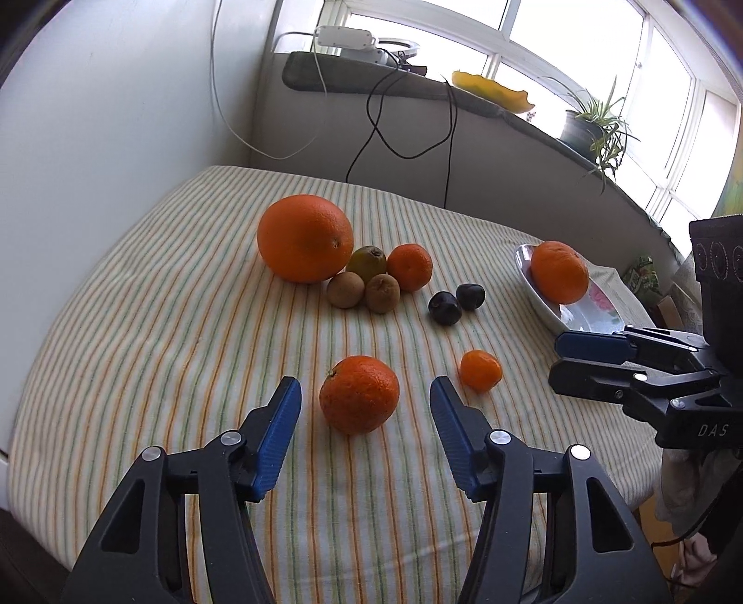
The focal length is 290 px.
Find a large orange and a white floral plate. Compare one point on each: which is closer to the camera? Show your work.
Large orange: pixel (305, 235), depth ≈ 16.9 cm
White floral plate: pixel (594, 313), depth ≈ 26.8 cm
Compare the depths: 16.9 < 26.8
Closer: large orange
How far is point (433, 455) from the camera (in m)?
0.132
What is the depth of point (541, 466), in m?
0.062
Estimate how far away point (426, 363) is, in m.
0.176
